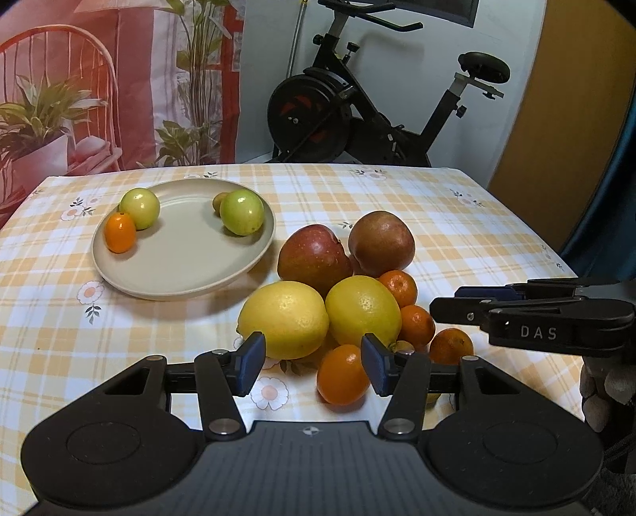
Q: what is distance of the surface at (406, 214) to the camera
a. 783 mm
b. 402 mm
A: b. 402 mm
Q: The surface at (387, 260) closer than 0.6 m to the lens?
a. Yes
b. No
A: a. Yes
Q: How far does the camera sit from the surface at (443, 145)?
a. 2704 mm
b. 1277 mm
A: b. 1277 mm
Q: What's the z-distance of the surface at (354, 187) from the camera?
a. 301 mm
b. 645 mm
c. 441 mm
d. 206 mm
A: c. 441 mm
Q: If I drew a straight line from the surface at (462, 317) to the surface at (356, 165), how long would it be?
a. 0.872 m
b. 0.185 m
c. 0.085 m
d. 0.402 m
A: d. 0.402 m
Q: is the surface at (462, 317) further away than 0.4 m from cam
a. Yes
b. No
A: b. No
